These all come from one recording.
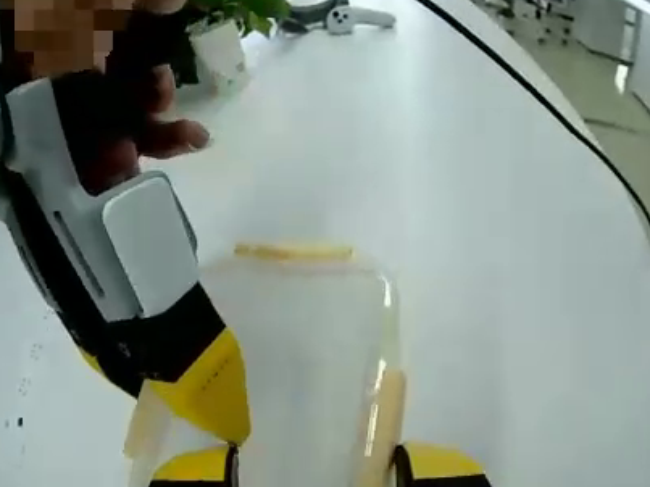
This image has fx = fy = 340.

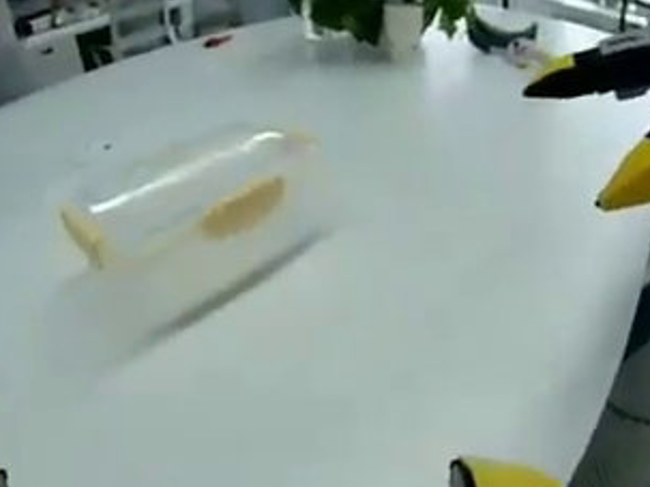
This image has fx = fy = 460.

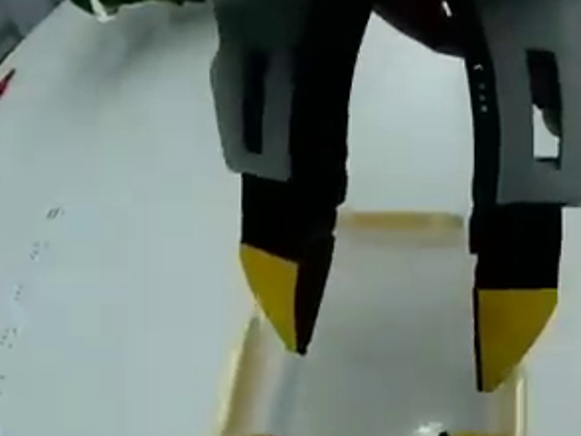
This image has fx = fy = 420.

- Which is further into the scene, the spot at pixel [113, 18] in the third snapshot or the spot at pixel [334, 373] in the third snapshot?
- the spot at pixel [113, 18] in the third snapshot
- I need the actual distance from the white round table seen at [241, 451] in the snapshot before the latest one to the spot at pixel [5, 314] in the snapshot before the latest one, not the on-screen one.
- 22.4 cm
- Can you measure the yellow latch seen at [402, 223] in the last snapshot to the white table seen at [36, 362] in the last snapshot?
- 29.5 cm
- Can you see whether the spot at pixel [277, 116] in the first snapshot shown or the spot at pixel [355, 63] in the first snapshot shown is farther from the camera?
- the spot at pixel [355, 63] in the first snapshot shown
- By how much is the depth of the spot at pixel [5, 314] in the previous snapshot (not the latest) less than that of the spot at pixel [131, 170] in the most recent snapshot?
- 8.1 cm
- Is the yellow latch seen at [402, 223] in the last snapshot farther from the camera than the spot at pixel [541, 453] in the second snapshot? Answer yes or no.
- yes
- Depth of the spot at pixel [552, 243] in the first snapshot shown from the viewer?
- 22.2 cm
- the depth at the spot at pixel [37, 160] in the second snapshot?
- 53.3 cm
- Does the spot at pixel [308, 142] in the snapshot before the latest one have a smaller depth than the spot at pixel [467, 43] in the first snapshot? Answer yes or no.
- yes
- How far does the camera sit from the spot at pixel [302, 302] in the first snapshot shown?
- 23.5 cm
